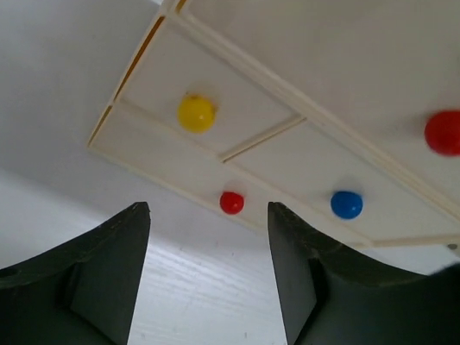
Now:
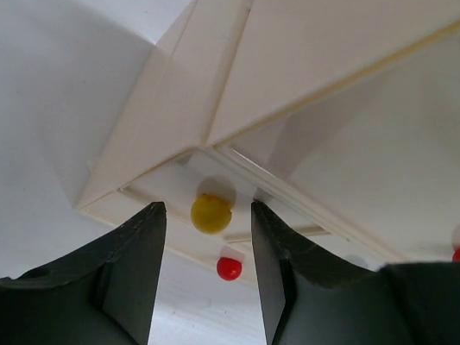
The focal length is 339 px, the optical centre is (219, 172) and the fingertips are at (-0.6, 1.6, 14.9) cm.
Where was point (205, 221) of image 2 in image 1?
[190, 122]
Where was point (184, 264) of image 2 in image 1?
[189, 205]
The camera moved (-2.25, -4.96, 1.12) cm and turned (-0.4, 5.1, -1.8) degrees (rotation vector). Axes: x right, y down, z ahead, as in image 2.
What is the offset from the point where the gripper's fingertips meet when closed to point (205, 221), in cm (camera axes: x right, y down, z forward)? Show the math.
Match in image 1: (190, 122)
Lens distortion: small
Without the rotation = (190, 122) rotated by (0.4, -5.1, 1.8) degrees = (161, 118)
Disparity in y = 118 - 221 = -103 px
Pixels from centre = 118 - 172 = -54 px
Depth = (focal length × move down - pixels from centre × move ahead) / disparity = (339 × (-4.96) - (-54) × 1.12) / (-103) = (-1681.44 - (-60.48)) / (-103) = -1620.96 / (-103) = 15.7 cm
Right of the camera = (x - centre x) × depth / focal length = (205 - 219) × 15.7 / 339 = -0.6 cm
Down from the camera = (y - centre y) × depth / focal length = (221 - 172) × 15.7 / 339 = 2.3 cm
From the fingertips = (right, down, depth) - fingertips = (-0.6, 2.3, 15.7) - (-0.6, 1.6, 14.9) = (0.0, 0.7, 0.8) cm
If I closed now, would that point be between the fingertips? maybe
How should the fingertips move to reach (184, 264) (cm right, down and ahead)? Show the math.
Match in image 1: (189, 205)
Lens distortion: small
Without the rotation = (189, 205) rotated by (0.4, -5.1, 1.8) degrees = (157, 202)
Disparity in y = 202 - 264 = -62 px
Pixels from centre = 202 - 172 = 30 px
Depth = (focal length × move down - pixels from centre × move ahead) / disparity = (339 × (-4.96) - 30 × 1.12) / (-62) = (-1681.44 - 33.6) / (-62) = -1715.04 / (-62) = 27.7 cm
Right of the camera = (x - centre x) × depth / focal length = (184 - 219) × 27.7 / 339 = -2.9 cm
Down from the camera = (y - centre y) × depth / focal length = (264 - 172) × 27.7 / 339 = 7.5 cm
From the fingertips = (right, down, depth) - fingertips = (-2.9, 7.5, 27.7) - (-0.6, 1.6, 14.9) = (-2.3, 5.9, 12.8) cm
If I closed now, would that point be between the fingertips? no
